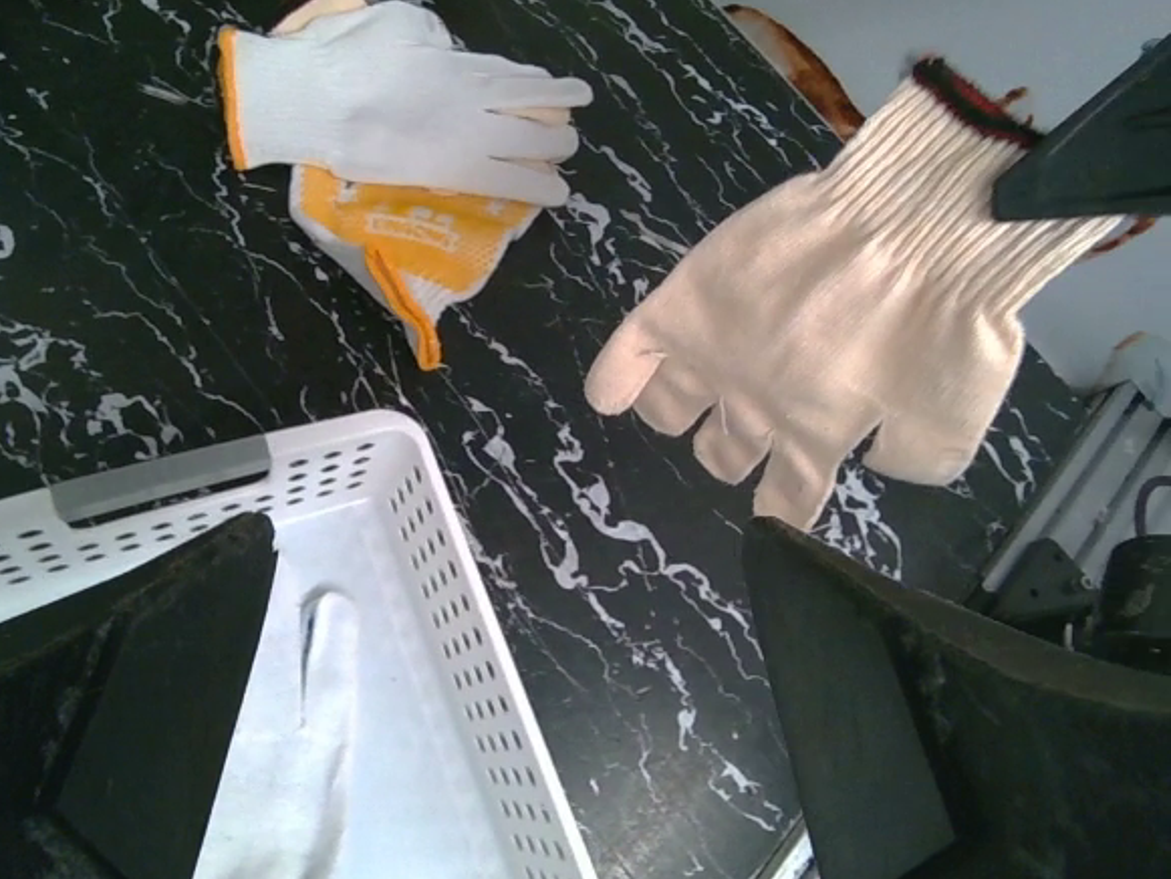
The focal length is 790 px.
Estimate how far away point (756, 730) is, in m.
0.431
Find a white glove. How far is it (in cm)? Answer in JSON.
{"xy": [367, 95], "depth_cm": 47.8}
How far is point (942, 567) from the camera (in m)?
0.512
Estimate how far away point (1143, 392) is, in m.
0.641
